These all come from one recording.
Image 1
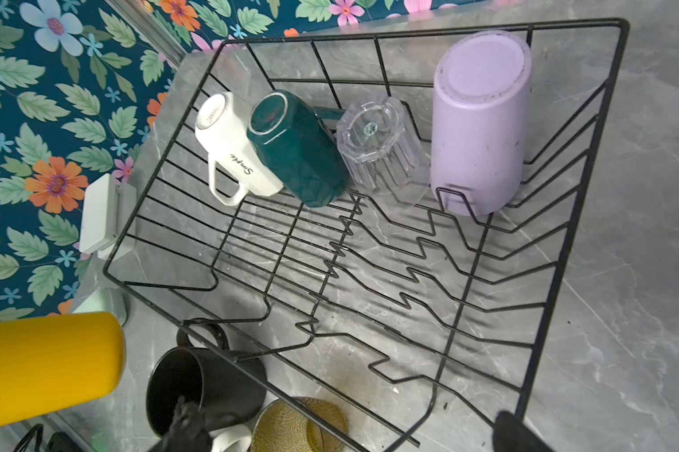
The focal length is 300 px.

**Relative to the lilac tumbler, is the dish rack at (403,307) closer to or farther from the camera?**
farther

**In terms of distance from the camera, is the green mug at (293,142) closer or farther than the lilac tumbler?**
farther

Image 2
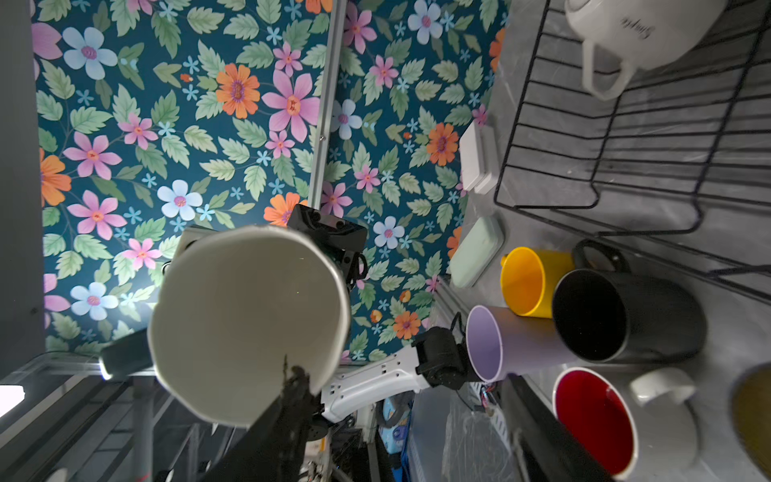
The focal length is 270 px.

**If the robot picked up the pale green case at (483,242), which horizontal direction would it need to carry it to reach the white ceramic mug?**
right

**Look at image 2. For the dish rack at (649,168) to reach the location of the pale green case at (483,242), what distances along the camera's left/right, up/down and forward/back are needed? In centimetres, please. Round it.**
left by 12 cm, down by 9 cm, forward by 23 cm

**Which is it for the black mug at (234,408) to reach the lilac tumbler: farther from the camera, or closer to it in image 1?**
closer

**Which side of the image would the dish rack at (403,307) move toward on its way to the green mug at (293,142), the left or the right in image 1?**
left

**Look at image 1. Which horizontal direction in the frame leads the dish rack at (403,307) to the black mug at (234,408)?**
left

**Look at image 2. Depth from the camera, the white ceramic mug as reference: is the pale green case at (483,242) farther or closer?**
farther

